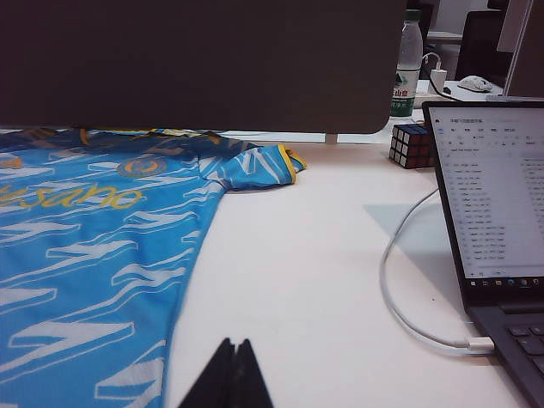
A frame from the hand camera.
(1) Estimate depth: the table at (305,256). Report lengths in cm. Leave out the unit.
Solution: 42.1
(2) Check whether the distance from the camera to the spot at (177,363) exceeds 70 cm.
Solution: No
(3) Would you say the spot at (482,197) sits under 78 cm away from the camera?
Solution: Yes
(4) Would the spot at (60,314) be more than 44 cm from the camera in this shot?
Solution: No
